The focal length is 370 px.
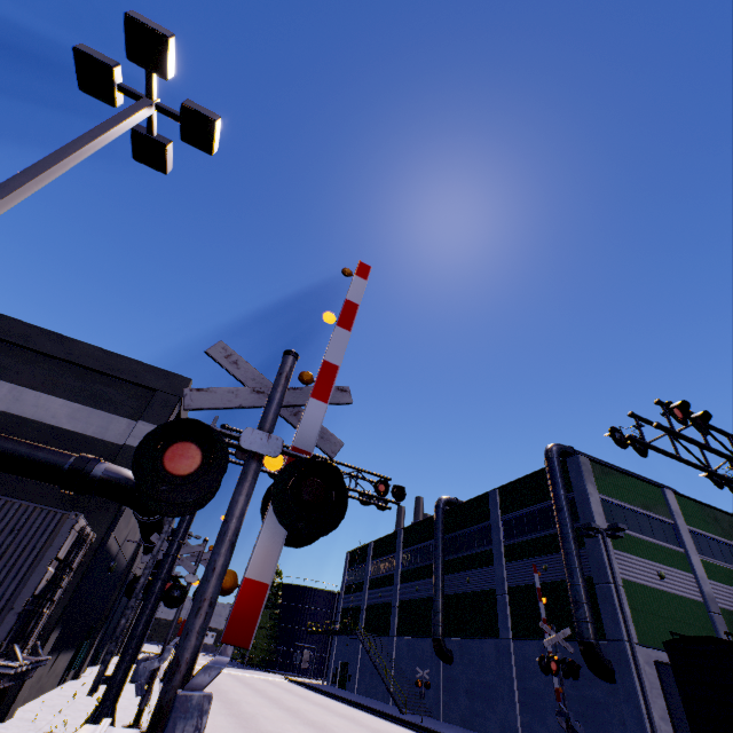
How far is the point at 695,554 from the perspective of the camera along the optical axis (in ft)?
77.5

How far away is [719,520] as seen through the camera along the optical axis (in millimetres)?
27203

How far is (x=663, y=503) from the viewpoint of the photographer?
83.6 ft

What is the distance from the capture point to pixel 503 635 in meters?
24.3

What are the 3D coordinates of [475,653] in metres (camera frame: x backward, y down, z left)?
(-26.11, 20.44, -7.79)

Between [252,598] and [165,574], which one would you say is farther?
[165,574]

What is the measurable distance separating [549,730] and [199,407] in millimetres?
27478

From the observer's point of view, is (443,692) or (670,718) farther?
(443,692)

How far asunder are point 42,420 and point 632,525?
102ft

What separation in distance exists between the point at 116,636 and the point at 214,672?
1043 cm

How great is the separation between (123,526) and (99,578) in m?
2.03

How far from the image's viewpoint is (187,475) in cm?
315

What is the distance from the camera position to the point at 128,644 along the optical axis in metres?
10.1

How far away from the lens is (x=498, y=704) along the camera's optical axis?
75.6 feet

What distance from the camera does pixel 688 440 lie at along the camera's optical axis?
9.59 meters

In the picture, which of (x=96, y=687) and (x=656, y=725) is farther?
(x=656, y=725)

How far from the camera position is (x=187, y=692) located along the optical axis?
238 cm

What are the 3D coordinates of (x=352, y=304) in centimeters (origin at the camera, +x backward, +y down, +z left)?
(-557, -95, 22)

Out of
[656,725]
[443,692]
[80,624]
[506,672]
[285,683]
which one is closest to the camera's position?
[80,624]

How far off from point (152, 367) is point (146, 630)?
31.2ft

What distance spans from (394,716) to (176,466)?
104ft

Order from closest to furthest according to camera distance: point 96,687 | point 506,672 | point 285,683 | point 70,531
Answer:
point 70,531, point 96,687, point 506,672, point 285,683

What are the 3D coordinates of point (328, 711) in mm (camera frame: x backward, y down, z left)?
(-23844, 22465, 2496)
